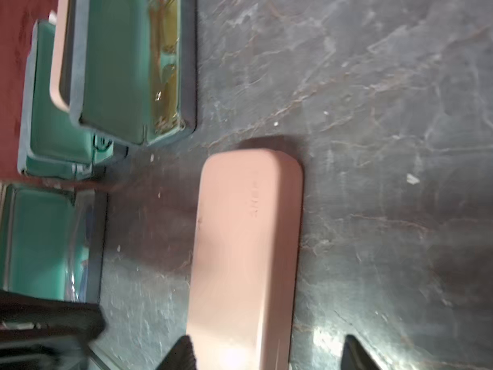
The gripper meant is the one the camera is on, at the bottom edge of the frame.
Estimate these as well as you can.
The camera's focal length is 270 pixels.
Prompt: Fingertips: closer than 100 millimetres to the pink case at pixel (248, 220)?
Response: Yes.

